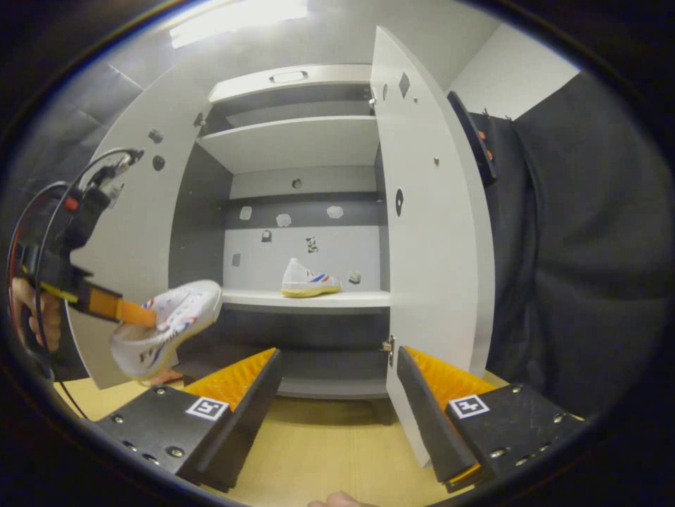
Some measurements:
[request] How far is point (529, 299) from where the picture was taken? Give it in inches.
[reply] 29.3 in
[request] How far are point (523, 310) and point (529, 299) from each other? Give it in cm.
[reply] 6.2 cm
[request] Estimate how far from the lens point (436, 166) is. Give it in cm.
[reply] 16.8 cm
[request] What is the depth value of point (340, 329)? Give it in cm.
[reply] 64.0 cm
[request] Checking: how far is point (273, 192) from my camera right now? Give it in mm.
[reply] 703 mm
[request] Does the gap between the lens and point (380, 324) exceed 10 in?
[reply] yes
